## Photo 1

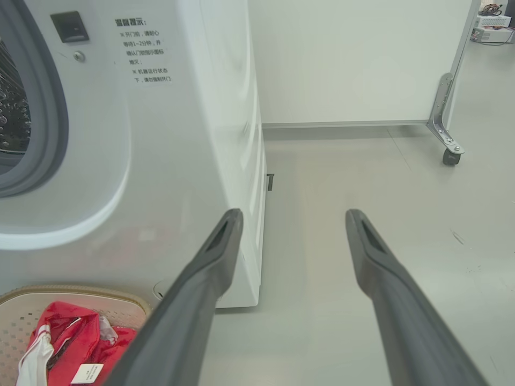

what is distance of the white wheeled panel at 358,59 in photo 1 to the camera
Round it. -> 78 cm
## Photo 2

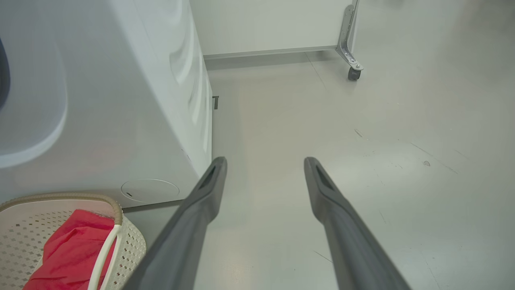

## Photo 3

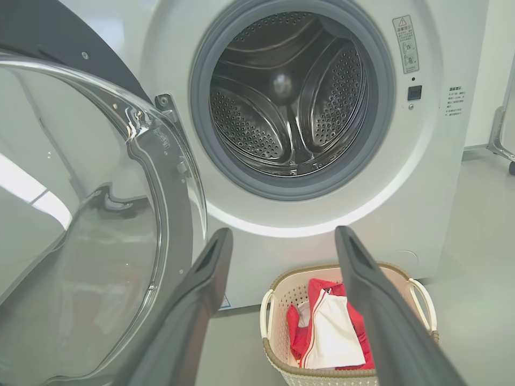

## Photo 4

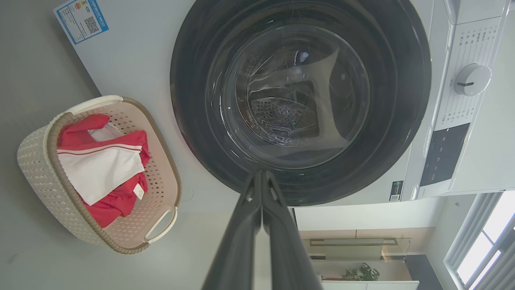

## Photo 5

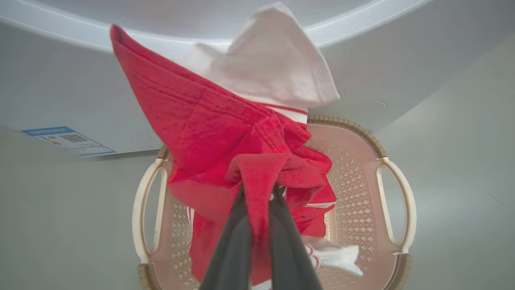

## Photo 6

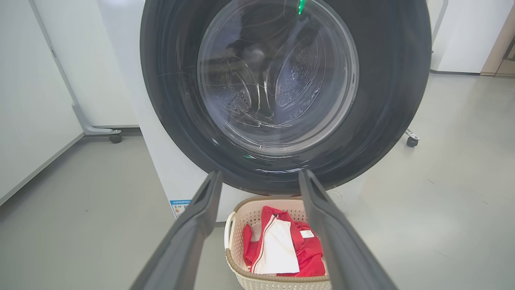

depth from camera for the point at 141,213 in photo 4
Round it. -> 41 cm
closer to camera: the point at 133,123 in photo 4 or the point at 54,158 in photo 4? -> the point at 54,158 in photo 4
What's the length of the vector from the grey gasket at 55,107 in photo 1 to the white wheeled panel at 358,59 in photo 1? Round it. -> 78 cm
